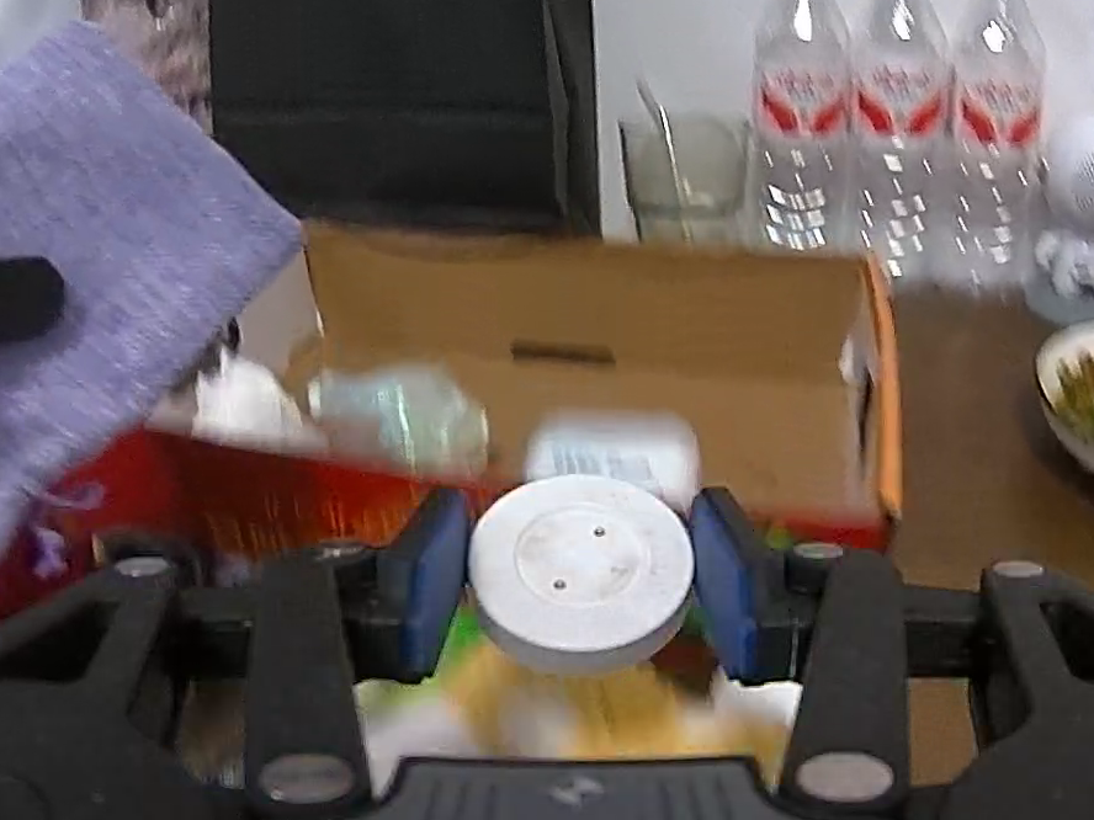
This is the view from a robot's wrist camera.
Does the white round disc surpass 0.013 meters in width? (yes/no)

Yes.

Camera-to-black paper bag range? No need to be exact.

0.55 meters.

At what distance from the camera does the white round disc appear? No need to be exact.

0.12 meters.

